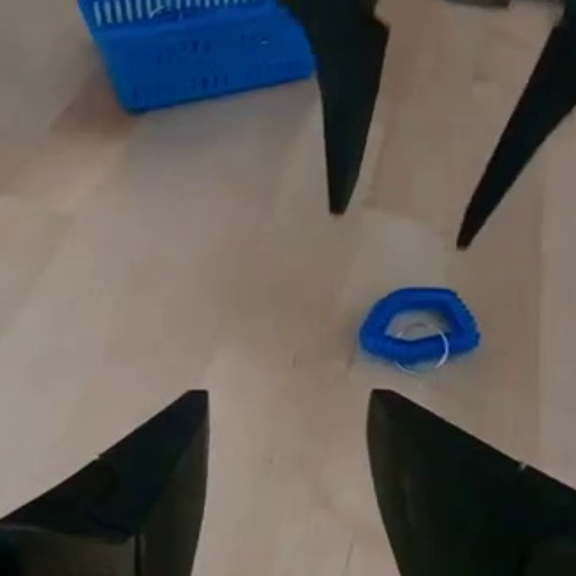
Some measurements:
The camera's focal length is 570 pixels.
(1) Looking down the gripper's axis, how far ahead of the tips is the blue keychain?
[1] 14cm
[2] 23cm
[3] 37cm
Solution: 1
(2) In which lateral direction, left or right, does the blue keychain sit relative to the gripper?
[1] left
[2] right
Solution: 2
